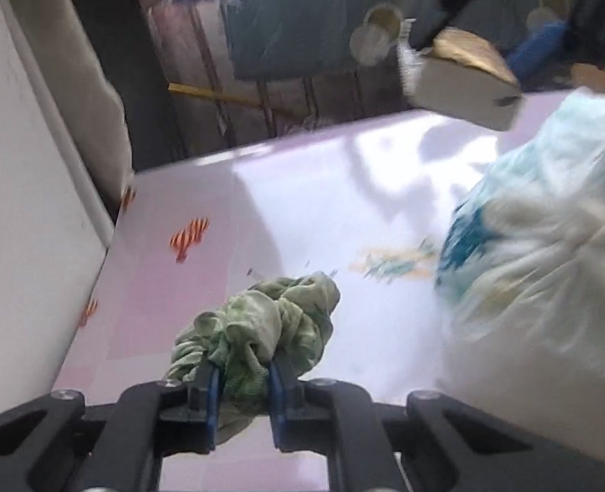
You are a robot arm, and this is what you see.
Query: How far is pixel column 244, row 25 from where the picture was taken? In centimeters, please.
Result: 125.2 cm
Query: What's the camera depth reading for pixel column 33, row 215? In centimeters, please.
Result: 33.8 cm
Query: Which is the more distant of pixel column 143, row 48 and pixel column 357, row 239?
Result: Pixel column 143, row 48
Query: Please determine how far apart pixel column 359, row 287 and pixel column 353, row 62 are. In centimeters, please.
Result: 114.3 cm
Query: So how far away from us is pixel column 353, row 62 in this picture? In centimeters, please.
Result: 132.4 cm
